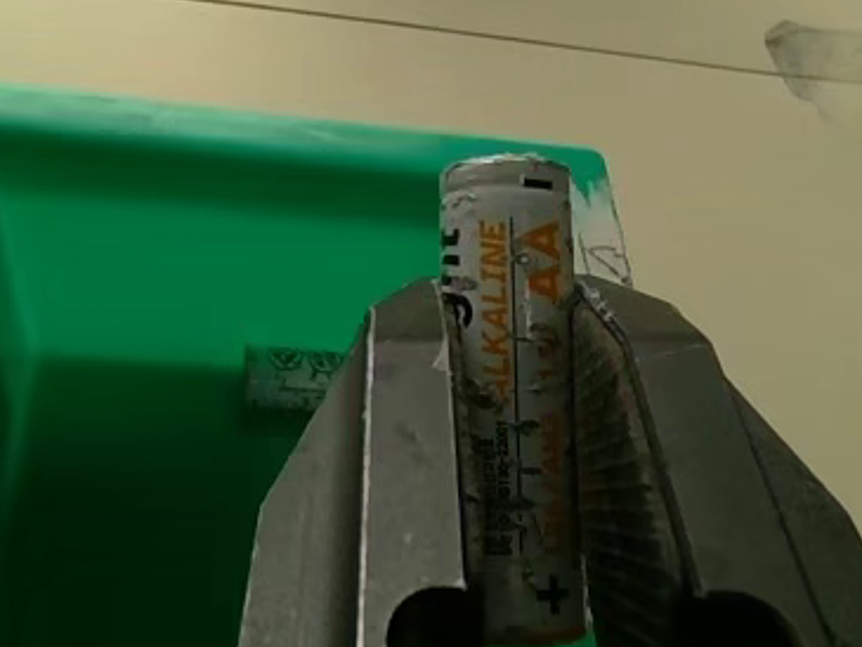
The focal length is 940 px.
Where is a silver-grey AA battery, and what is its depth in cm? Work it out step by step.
Position in the image: (508, 393)
Opposite edges: (502, 156), (519, 644)
Span in pixels = √((519 - 502)² + (644 - 156)²) = 488 px
Actual span ≈ 4.8 cm
Depth = focal length · actual span / span in pixels = 940 · 4.8 / 488 = 9.2 cm
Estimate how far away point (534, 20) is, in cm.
32.6
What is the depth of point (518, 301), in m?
0.092
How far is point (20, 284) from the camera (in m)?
0.179
